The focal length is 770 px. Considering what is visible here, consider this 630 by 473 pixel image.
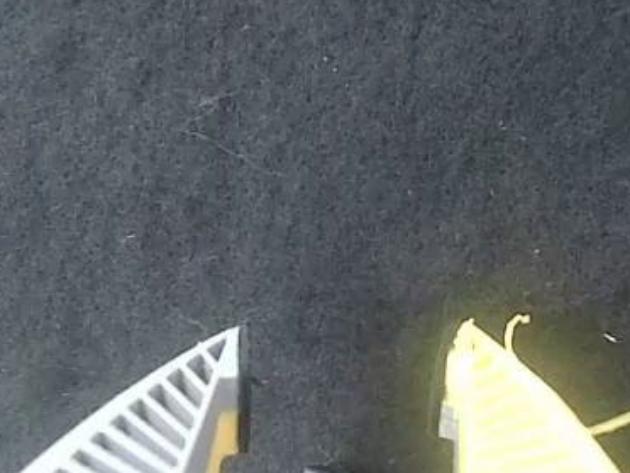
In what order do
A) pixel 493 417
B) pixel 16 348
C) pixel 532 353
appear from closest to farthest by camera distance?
pixel 493 417, pixel 532 353, pixel 16 348

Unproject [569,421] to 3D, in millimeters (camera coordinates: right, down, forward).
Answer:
(34, 25, 103)

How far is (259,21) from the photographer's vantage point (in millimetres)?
164

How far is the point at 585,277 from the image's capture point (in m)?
0.140

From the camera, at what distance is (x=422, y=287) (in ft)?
0.480

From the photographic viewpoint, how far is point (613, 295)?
0.139 m

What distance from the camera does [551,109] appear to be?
0.147m

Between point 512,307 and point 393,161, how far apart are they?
36 millimetres

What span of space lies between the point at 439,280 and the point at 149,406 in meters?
0.067

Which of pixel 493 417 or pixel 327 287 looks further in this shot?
pixel 327 287

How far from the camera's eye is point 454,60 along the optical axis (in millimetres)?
153

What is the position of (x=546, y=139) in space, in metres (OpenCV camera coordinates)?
(0.044, -0.018, 0.146)

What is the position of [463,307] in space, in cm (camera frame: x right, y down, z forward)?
(2.8, 1.3, 14.4)

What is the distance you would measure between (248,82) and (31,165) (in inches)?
2.04

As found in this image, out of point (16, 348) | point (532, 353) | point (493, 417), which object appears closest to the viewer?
point (493, 417)

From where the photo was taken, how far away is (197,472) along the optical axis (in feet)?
0.302

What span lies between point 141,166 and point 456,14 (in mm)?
73

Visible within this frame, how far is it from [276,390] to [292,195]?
39 millimetres

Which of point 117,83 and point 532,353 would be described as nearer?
point 532,353

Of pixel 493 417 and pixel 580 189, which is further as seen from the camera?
pixel 580 189

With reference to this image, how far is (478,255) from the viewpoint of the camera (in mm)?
145

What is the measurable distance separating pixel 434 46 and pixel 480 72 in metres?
0.011

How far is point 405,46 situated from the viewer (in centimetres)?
15.6
